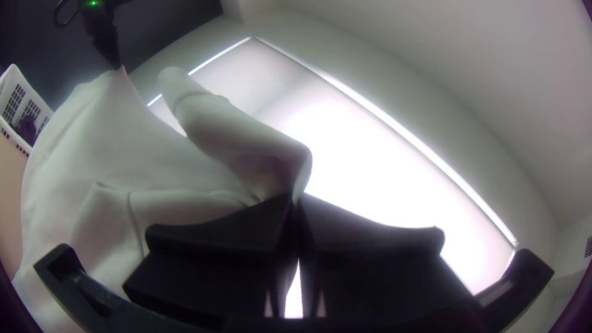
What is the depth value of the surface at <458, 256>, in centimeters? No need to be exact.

53cm

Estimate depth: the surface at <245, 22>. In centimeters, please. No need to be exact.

134cm

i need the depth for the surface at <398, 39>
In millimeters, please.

935mm

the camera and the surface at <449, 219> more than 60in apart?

nope

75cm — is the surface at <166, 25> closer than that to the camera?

nope

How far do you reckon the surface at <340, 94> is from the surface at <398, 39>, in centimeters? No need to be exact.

47cm

